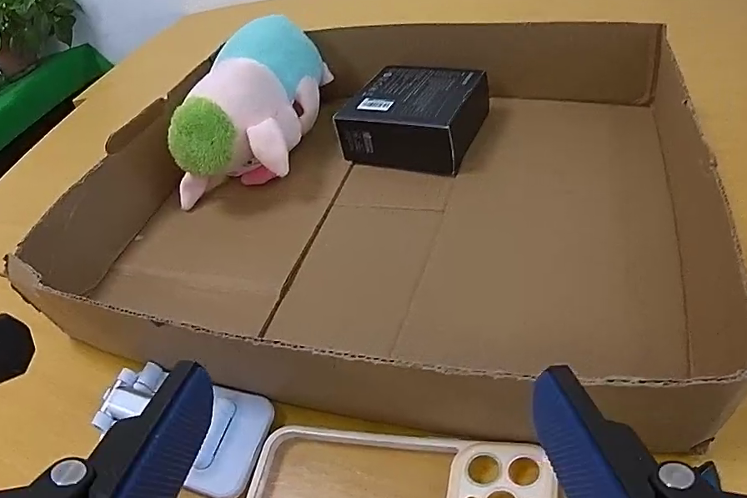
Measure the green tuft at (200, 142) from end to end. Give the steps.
True size ≈ 5.7 cm
Edge pixels: (194, 174), (209, 99)
Size in pixels = √((209 − 194)² + (174 − 99)²) = 76 px
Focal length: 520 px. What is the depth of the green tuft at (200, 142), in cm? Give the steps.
Depth = focal length × true size ÷ size in pixels = 520 × 5.7 ÷ 76 = 39.0 cm
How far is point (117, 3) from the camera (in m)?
1.078
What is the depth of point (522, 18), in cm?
65.5
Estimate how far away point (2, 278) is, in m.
0.429
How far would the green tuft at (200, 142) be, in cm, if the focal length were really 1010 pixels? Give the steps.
Depth = focal length × true size ÷ size in pixels = 1010 × 5.7 ÷ 76 = 75.8 cm
